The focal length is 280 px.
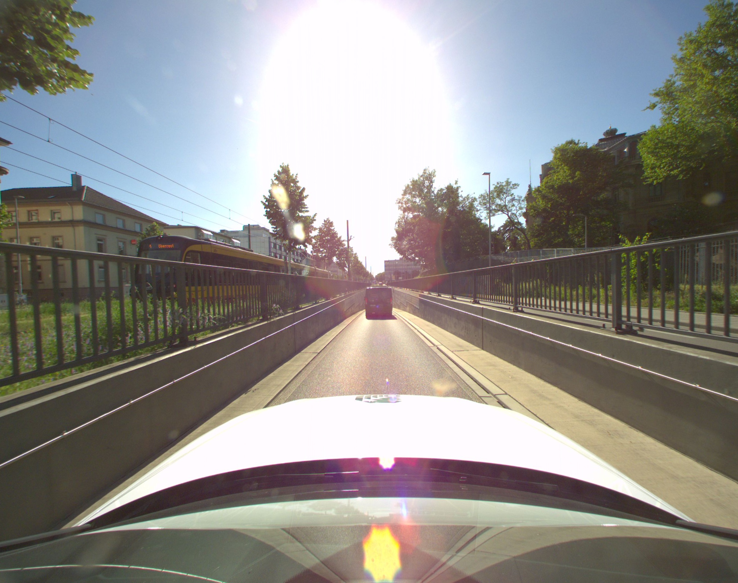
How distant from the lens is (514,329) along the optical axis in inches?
216

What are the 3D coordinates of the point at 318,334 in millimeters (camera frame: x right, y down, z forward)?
(-2006, 1586, 9878)

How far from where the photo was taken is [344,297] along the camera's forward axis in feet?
61.1

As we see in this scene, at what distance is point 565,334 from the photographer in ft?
13.1

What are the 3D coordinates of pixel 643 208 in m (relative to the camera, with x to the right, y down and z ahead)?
(36.95, -10.97, 37.85)

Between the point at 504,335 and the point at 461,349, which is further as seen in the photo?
the point at 461,349

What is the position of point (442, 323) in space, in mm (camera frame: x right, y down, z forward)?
(2872, 1371, 11535)

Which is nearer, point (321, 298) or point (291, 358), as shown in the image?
point (291, 358)

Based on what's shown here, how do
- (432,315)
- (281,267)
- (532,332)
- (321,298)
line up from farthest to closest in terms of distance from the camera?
(281,267)
(432,315)
(321,298)
(532,332)

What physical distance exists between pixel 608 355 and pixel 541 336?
4.27 feet

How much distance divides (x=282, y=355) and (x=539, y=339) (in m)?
5.07

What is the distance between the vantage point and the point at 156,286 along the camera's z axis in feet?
9.83

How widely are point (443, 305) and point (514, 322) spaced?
19.1 ft

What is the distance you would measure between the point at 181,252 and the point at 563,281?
14604 mm

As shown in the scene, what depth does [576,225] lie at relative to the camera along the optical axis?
29.9 metres

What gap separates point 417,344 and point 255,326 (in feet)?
16.3

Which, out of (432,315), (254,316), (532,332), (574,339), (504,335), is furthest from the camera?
(432,315)

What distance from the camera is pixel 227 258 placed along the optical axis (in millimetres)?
14817

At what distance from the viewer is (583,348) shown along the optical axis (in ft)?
11.8

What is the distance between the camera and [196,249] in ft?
40.4

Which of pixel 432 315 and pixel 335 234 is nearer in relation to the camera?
pixel 432 315

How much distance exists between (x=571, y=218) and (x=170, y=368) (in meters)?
36.7

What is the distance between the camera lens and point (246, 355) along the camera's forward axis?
4523 mm
